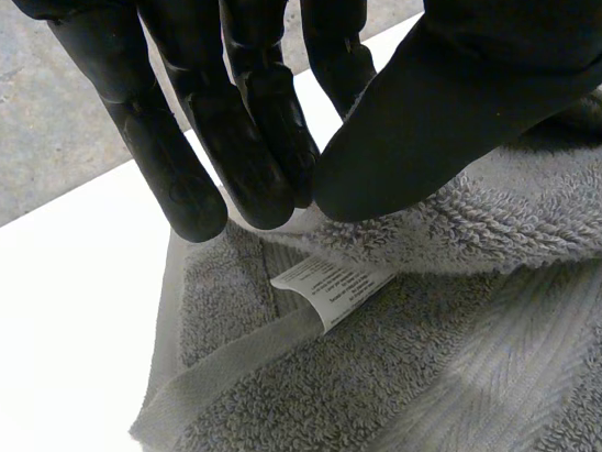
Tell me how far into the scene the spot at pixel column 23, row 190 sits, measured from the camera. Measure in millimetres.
Looks like 535 mm.
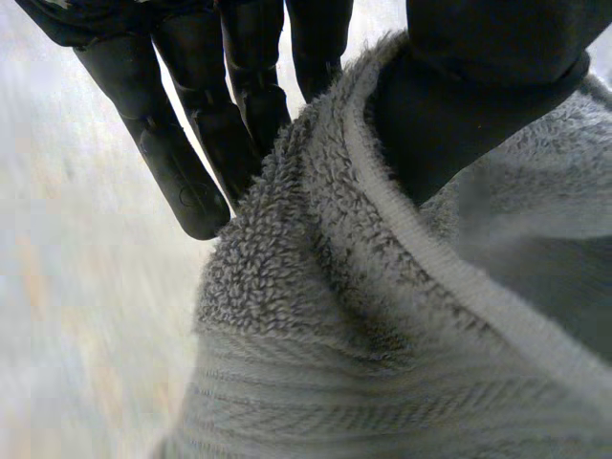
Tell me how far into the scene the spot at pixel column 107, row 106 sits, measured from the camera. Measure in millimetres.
Looks like 566 mm.
